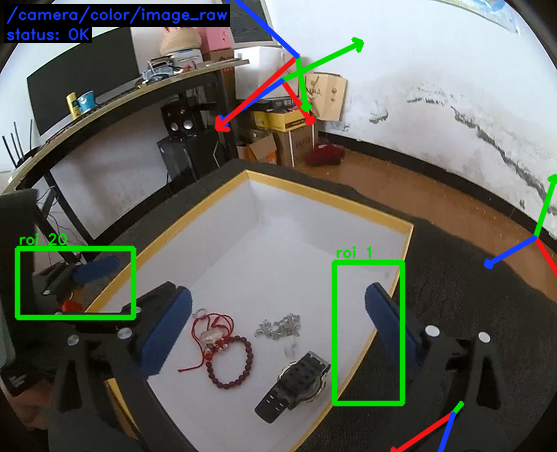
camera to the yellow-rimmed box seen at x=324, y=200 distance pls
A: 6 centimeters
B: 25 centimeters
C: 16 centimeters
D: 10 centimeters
B
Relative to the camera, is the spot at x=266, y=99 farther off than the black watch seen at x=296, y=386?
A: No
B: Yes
B
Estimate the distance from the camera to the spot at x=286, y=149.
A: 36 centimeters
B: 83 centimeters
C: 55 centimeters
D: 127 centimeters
D
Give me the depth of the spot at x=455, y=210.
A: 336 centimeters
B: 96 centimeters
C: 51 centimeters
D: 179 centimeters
B
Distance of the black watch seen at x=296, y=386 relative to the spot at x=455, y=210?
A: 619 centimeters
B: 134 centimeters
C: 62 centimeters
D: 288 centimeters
B
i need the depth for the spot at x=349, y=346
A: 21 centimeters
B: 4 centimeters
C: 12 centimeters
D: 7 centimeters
A
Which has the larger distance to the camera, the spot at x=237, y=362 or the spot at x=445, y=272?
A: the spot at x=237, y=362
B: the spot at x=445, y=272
B
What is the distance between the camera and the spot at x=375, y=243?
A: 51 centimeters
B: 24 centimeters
B
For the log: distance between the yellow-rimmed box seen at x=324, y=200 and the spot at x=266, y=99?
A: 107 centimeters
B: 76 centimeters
A
